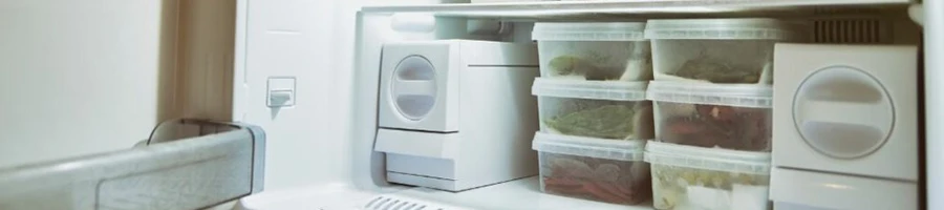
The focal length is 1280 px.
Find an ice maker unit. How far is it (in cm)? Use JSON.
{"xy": [456, 113], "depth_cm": 150.5}
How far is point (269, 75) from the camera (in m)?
1.416
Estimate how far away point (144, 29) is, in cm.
139.6
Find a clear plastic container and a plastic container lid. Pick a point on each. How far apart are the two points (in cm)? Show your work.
Clear plastic container: pixel (719, 49), depth ≈ 136.7 cm
Plastic container lid: pixel (725, 28), depth ≈ 134.1 cm
Gap in the image plane ≈ 2.1 cm
Depth gap = 136.7 - 134.1 = 2.6 cm
Total distance = sqrt(gap in the image plane^2 + depth gap^2) = sqrt(2.1^2 + 2.6^2) = 3.3 cm
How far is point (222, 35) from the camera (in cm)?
139.8
